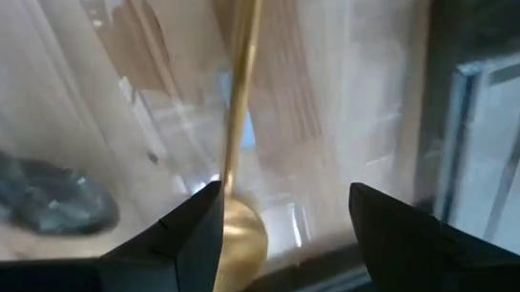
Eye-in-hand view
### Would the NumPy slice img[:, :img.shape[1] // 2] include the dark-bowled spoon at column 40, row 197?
yes

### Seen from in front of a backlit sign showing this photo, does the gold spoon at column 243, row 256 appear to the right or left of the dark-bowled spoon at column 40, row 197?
right

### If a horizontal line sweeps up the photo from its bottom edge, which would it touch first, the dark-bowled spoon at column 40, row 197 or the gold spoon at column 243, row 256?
the gold spoon

